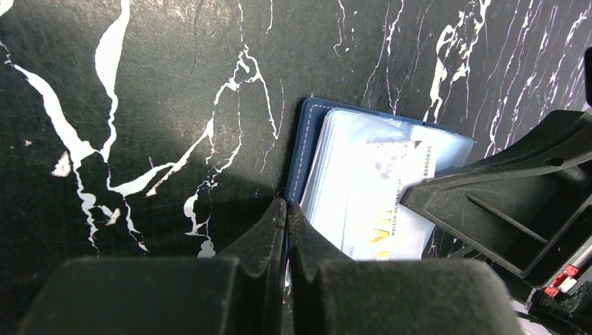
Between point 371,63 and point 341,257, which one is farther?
point 371,63

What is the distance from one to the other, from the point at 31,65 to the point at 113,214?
0.166 feet

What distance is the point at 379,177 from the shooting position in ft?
0.563

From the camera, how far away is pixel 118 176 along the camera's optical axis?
0.332ft

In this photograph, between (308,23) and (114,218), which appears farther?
(308,23)

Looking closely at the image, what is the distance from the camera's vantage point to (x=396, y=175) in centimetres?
17.8

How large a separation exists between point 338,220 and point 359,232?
23mm

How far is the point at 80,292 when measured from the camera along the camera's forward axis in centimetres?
3.1

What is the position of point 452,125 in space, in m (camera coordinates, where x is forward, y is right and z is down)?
(0.241, 0.130, -0.036)

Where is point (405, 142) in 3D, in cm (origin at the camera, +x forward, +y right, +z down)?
(17.5, 6.7, -1.6)

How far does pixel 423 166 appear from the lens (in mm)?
185

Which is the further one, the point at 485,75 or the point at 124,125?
the point at 485,75

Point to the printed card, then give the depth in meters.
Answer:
(391, 210), 0.186 meters

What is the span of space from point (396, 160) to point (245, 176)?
0.092 m

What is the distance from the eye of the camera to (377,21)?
152 millimetres

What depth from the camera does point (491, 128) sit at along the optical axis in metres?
0.296

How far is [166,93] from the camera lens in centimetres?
10.2

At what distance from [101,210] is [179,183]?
27 millimetres
